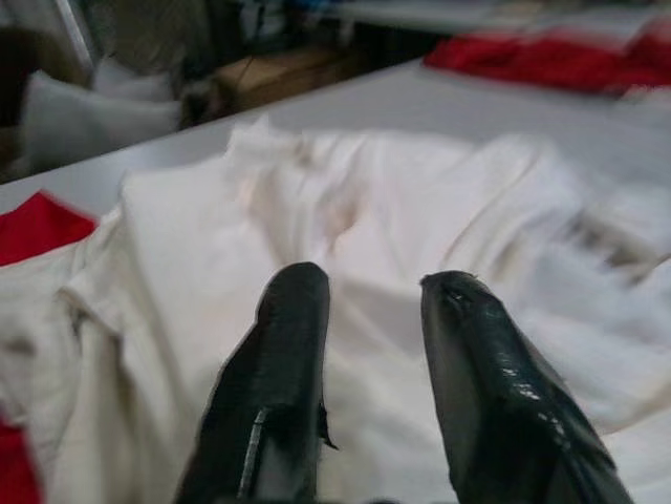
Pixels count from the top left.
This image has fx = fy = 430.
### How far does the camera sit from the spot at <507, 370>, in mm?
around 64 mm

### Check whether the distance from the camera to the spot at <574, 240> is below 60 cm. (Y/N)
Y

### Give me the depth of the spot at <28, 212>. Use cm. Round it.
around 35 cm

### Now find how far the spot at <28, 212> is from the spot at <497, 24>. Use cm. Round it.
around 78 cm

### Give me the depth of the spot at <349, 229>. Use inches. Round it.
around 8 in

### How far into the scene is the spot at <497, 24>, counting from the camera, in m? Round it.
around 0.76 m

